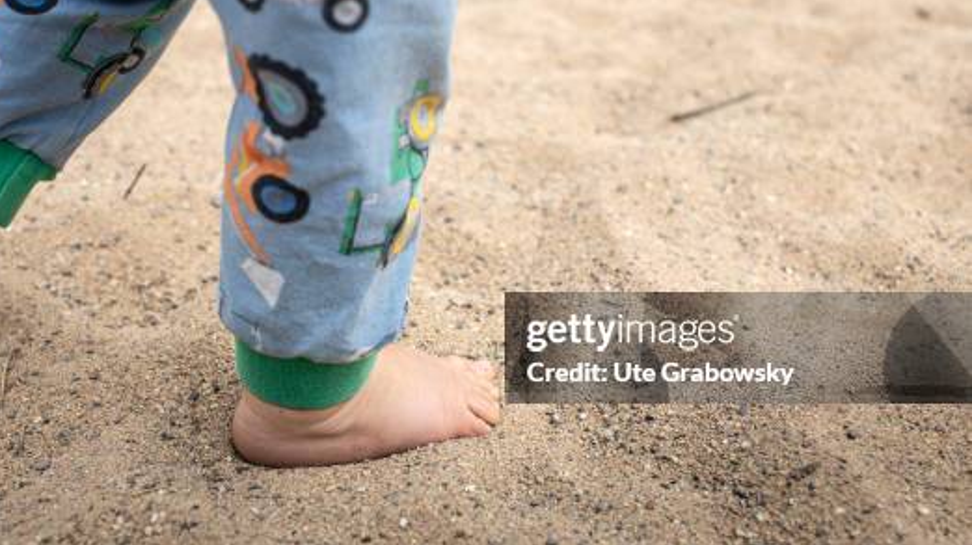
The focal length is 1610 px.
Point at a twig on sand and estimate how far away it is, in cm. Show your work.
Position in the image: (712, 106)
Edge pixels: (669, 119), (756, 93)
Size in pixels = √((756 − 669)² + (119 − 93)²) = 91 px
Actual size ≈ 6.1 cm
Depth = focal length × actual size / size in pixels = 1610 × 6.1 / 91 = 107.9 cm
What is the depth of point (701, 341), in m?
0.840
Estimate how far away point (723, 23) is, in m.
1.225
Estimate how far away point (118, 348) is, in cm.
81.7
